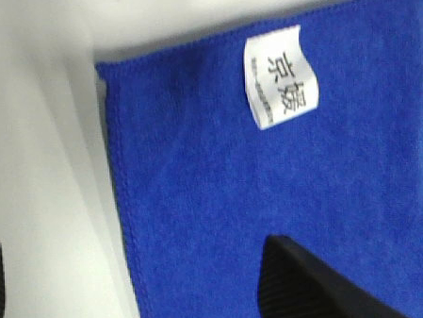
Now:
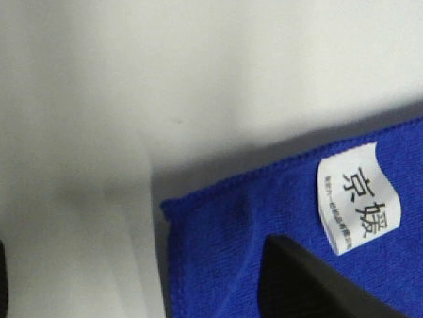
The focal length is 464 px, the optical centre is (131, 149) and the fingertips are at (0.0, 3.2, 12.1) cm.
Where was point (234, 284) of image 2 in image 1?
[170, 155]
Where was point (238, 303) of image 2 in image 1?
[175, 174]
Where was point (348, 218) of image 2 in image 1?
[271, 96]
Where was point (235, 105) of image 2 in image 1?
out of view
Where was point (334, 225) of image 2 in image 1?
[259, 102]
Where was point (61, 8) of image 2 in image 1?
out of view
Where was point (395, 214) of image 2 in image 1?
[313, 94]
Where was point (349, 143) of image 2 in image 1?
[271, 25]
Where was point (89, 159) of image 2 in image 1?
[38, 33]
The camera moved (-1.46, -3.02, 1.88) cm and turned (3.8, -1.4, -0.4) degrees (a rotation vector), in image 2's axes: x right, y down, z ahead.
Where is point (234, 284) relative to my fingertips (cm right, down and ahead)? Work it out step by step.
In image 1: (170, 155)
Lens distortion: small
Without the rotation = (170, 155) rotated by (-3.8, 1.4, 0.4) degrees = (181, 186)
Shift in y = 186 - 284 = -98 px
Pixels from centre = 186 - 149 = 37 px
Depth = (focal length * move down - pixels from centre * move ahead) / shift = (464 * (-3.02) - 37 * 1.88) / (-98) = (-1401.28 - 69.56) / (-98) = -1470.84 / (-98) = 15.0 cm
Right of the camera = (x - centre x) * depth / focal length = (234 - 131) * 15.0 / 464 = 3.3 cm
Down from the camera = (y - centre y) * depth / focal length = (284 - 149) * 15.0 / 464 = 4.4 cm
From the fingertips = (right, down, depth) - fingertips = (3.3, 4.4, 15.0) - (0.0, 3.2, 12.1) = (3.3, 1.2, 2.9) cm
Between the fingers? no
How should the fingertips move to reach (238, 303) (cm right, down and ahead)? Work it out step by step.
In image 1: (175, 174)
Lens distortion: small
Without the rotation = (175, 174) rotated by (-3.8, 1.4, 0.4) degrees = (186, 205)
Shift in y = 205 - 303 = -98 px
Pixels from centre = 205 - 149 = 56 px
Depth = (focal length * move down - pixels from centre * move ahead) / shift = (464 * (-3.02) - 56 * 1.88) / (-98) = (-1401.28 - 105.28) / (-98) = -1506.56 / (-98) = 15.4 cm
Right of the camera = (x - centre x) * depth / focal length = (238 - 131) * 15.4 / 464 = 3.6 cm
Down from the camera = (y - centre y) * depth / focal length = (303 - 149) * 15.4 / 464 = 5.1 cm
From the fingertips = (right, down, depth) - fingertips = (3.6, 5.1, 15.4) - (0.0, 3.2, 12.1) = (3.6, 1.9, 3.3) cm
Between the fingers? no
